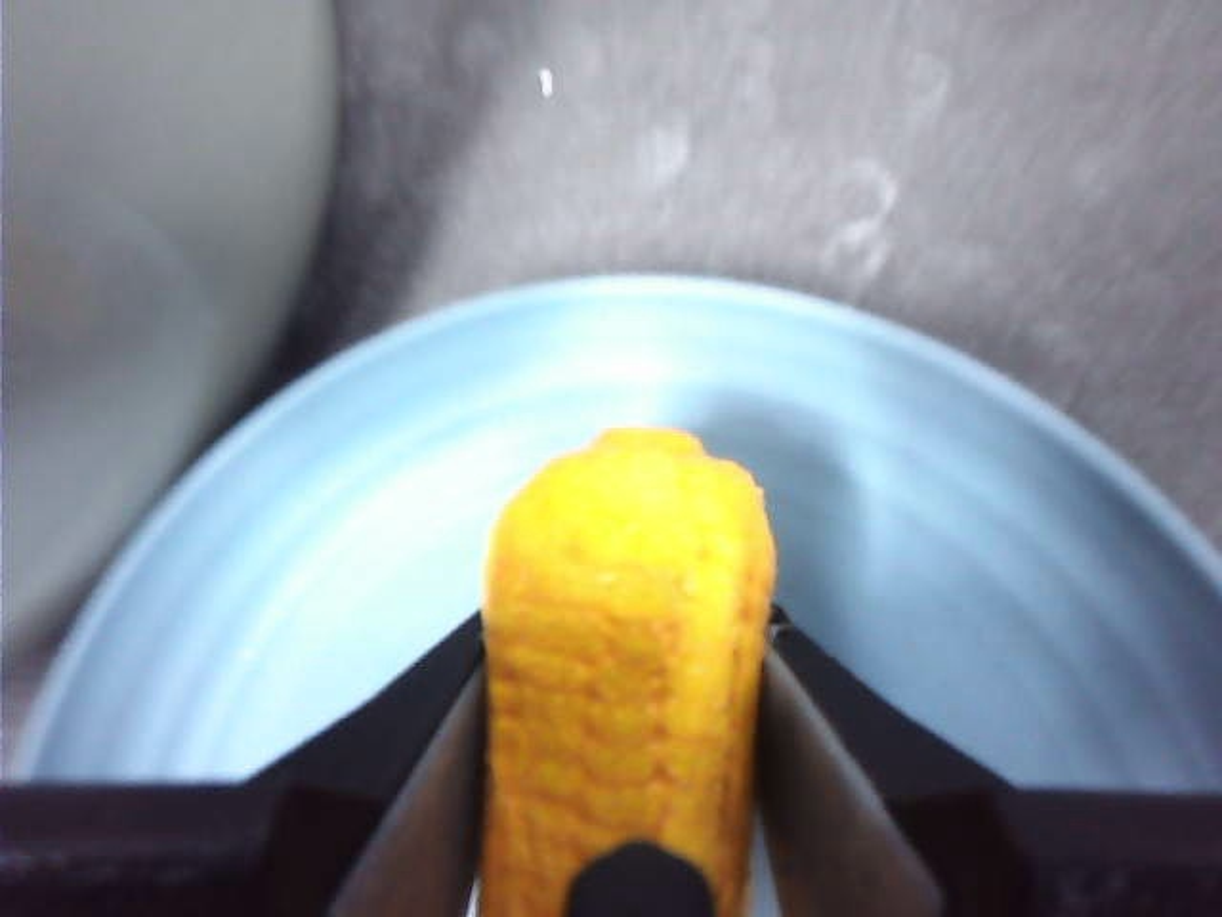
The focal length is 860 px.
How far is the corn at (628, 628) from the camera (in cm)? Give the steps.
Physical size ≈ 5.2 cm
Edges: (627, 840), (630, 429)
Apparent size = √((630 - 627)² + (840 - 429)²) = 411 px
Distance = focal length × physical size / apparent size = 860 × 5.2 / 411 = 10.9 cm
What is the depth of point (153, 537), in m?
0.153
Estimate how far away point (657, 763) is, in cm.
9.6
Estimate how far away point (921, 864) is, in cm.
7.2
